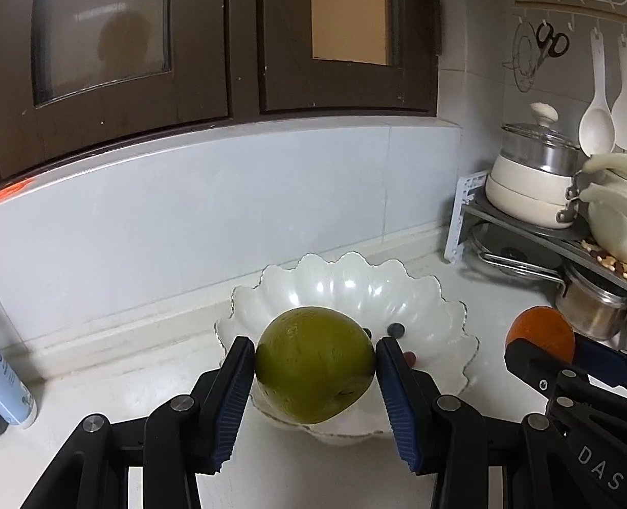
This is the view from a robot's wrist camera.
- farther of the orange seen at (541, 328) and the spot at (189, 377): the spot at (189, 377)
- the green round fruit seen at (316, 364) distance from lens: 10.2 cm
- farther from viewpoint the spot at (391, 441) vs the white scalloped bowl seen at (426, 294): the white scalloped bowl seen at (426, 294)
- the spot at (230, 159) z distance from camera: 34.5 cm
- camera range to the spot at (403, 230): 54.6 cm
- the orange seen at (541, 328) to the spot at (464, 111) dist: 50.6 cm
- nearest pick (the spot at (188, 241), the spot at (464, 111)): the spot at (188, 241)
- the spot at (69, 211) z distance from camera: 27.1 cm
